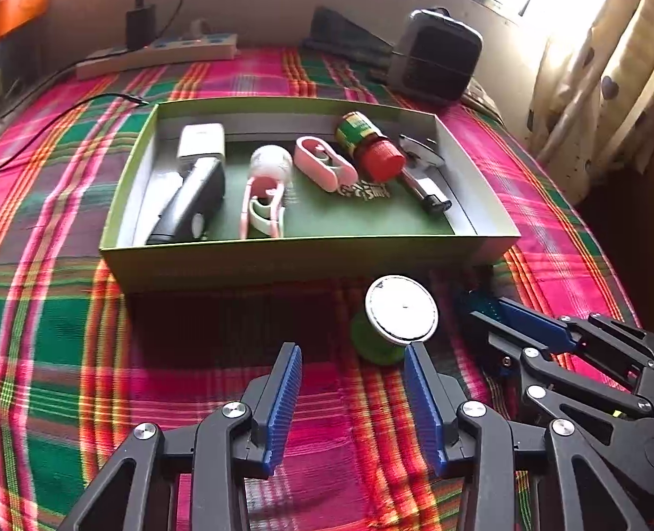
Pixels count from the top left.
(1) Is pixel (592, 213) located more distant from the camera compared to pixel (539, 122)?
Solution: yes
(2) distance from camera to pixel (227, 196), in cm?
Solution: approx. 18.5 cm
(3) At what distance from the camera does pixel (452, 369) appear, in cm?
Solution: approx. 14.8 cm
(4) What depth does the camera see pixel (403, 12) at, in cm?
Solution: approx. 40.2 cm
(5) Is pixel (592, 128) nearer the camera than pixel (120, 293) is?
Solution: no
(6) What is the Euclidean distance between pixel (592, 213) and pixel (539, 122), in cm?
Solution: approx. 36.3 cm
